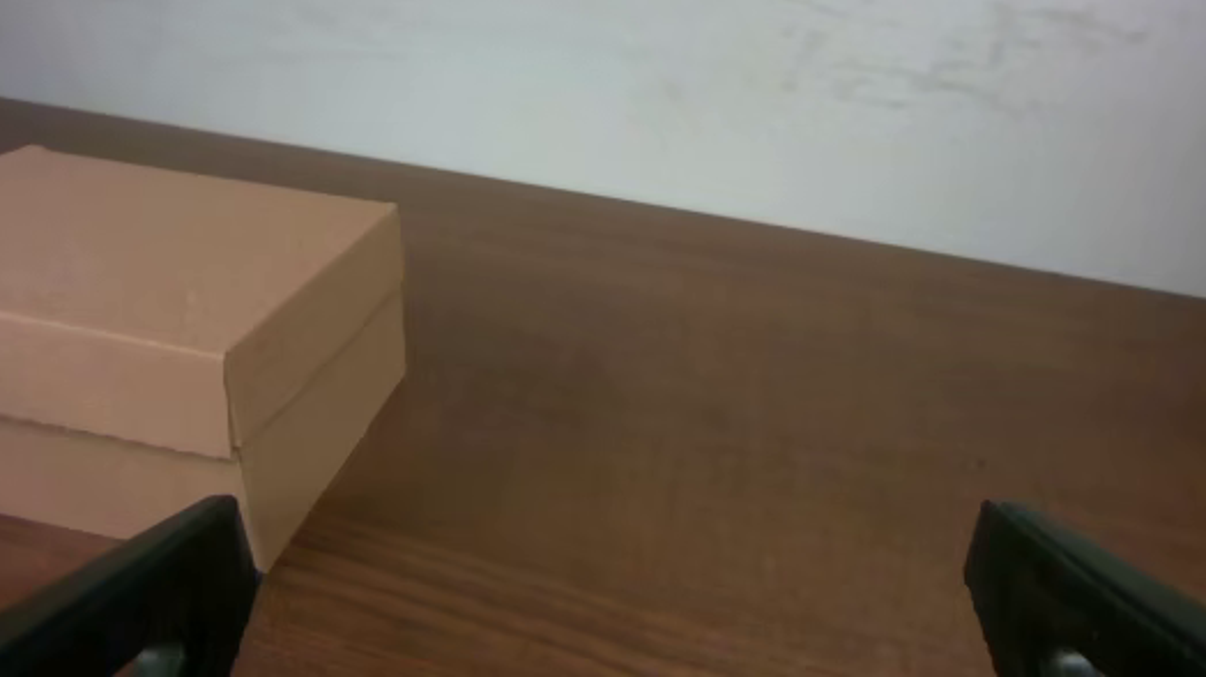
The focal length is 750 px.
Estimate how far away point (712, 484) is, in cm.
35.0
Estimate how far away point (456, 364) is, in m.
0.414
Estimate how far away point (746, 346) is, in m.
0.458
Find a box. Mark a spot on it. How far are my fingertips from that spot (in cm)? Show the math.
Where the fingertips would meet: pixel (613, 534), depth: about 9.5 cm
Box: pixel (148, 355), depth: about 23.8 cm
Forward = object depth - fingertip depth = 23.8 - 9.5 = 14.3 cm
Right of the fingertips: about -14.9 cm
Down from the fingertips: about -0.4 cm
Total distance = sqrt(forward^2 + right^2 + down^2) = sqrt(14.3^2 + (-14.9)^2 + (-0.4)^2) = 20.7 cm
